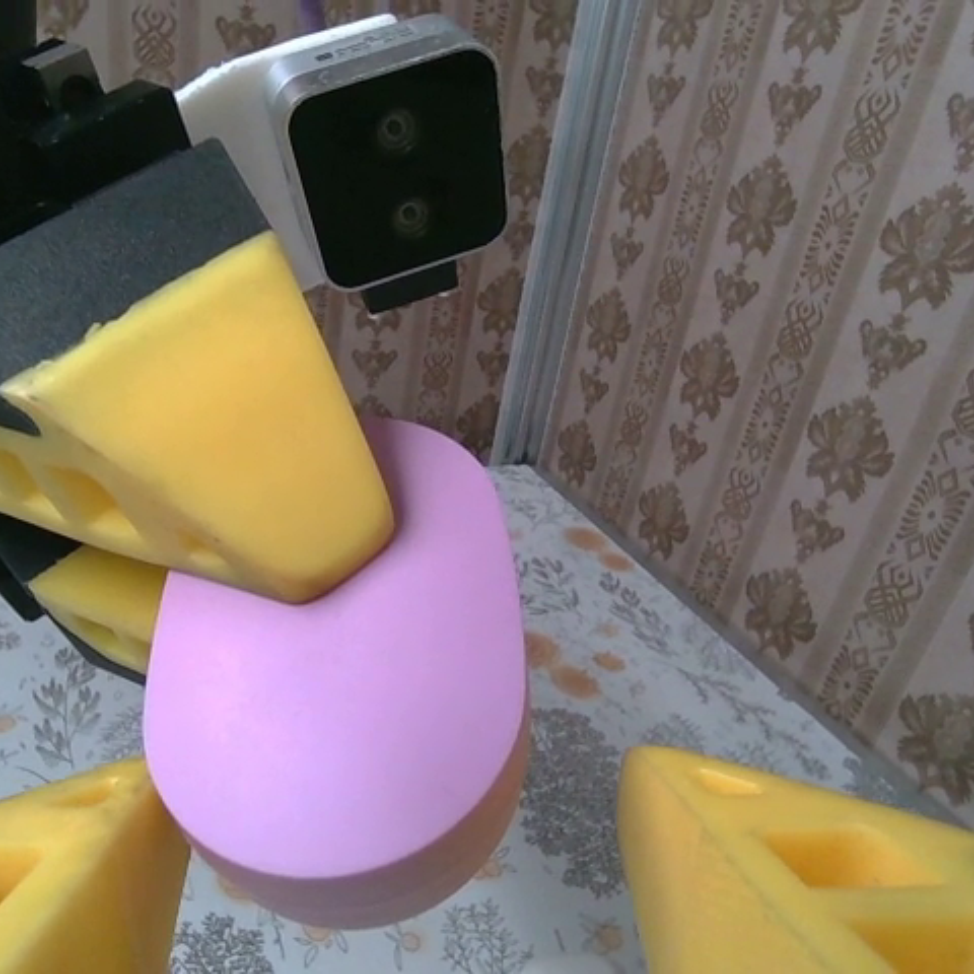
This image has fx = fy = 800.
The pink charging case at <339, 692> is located 2.4 cm from the end effector's fingertips.
